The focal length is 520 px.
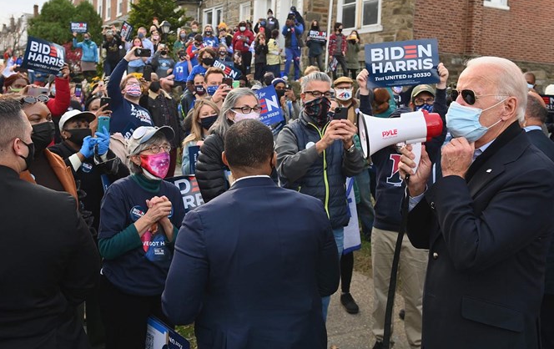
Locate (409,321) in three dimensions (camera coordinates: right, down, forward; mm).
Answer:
(1149, 1274, 4572)

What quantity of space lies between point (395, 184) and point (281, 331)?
2.62 metres

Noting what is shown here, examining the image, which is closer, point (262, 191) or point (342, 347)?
point (262, 191)

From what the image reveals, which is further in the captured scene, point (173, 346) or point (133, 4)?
point (133, 4)

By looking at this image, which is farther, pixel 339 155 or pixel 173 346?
pixel 339 155

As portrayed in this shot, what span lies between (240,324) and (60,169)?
205 centimetres

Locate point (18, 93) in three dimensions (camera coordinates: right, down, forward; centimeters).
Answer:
(-255, -80, 503)

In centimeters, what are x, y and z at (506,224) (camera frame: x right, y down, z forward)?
(97, 21, 222)

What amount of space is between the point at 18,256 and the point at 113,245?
1147mm

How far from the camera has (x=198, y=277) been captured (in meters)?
2.32

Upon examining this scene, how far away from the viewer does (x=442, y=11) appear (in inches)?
686

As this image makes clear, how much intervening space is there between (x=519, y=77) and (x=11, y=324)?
8.51 ft

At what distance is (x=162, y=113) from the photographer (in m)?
8.25

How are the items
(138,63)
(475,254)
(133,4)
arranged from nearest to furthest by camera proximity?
(475,254), (138,63), (133,4)

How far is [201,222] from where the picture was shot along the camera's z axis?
91.8 inches

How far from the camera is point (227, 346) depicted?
2335 millimetres

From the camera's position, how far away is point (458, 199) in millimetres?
2314

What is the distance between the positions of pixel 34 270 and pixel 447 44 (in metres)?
17.6

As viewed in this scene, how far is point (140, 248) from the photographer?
3.49m

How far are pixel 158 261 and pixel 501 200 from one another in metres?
2.24

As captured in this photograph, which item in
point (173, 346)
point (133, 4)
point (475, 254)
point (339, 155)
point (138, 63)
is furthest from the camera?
point (133, 4)

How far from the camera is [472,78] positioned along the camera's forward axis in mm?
2513

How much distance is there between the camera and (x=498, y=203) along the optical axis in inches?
89.9
